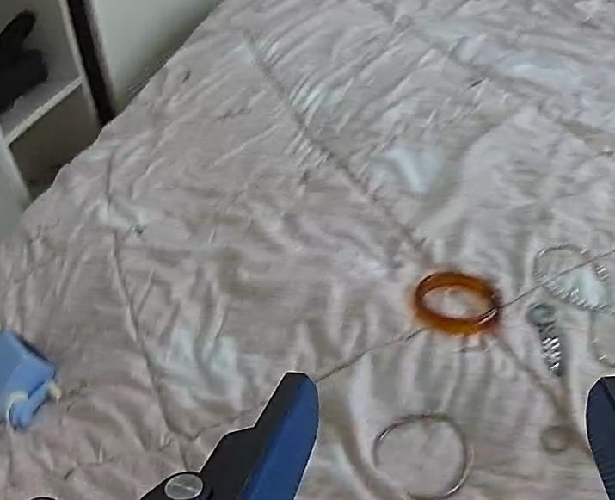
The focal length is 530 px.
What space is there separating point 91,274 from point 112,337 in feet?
0.323

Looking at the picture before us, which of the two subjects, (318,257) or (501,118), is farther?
(501,118)

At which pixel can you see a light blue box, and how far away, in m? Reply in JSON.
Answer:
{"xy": [11, 380], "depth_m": 0.448}

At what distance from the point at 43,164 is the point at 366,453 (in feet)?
4.504

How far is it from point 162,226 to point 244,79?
40.0 centimetres

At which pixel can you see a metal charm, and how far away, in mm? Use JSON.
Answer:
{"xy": [549, 337], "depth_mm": 396}

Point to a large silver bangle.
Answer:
[424,455]

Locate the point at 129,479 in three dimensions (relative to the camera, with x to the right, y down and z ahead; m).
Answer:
(-0.152, 0.178, 0.381)

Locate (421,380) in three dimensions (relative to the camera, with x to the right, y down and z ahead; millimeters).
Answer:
(86, 101, 394)

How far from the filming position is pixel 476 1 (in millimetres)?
1034

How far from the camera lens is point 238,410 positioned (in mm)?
406

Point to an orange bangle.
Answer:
(458, 309)

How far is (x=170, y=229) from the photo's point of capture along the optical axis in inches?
23.28

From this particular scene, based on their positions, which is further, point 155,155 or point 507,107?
point 155,155

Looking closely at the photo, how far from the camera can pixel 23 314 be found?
544 mm

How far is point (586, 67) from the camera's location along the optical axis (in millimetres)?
758

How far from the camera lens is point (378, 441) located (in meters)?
0.372

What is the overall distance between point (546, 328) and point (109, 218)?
19.91 inches

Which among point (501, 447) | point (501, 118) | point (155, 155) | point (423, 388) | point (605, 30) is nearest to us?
point (501, 447)

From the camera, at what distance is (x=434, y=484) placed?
342mm

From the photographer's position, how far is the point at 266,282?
0.488 meters
